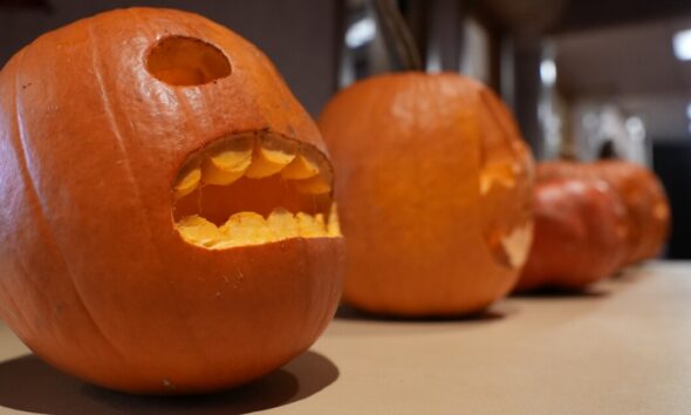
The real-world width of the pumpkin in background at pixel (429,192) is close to twenty-four centimetres.
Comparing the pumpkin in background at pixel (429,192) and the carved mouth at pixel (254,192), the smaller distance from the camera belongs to the carved mouth.
